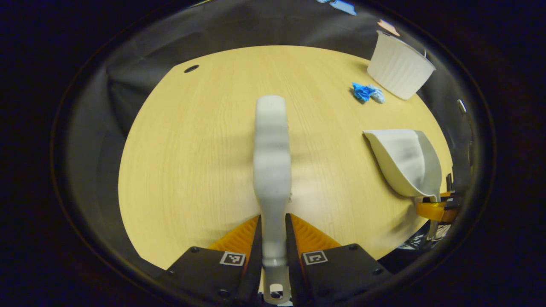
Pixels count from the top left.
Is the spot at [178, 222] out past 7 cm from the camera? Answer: Yes.
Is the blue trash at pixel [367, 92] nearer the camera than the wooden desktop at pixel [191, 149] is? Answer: No.
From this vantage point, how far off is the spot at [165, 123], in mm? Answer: Its depth is about 207 mm.
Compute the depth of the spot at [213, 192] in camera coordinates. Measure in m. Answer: Estimated at 0.156 m.
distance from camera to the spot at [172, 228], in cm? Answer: 13.0 cm from the camera.
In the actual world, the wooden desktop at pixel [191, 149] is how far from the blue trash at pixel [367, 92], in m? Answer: My estimate is 0.374 m.
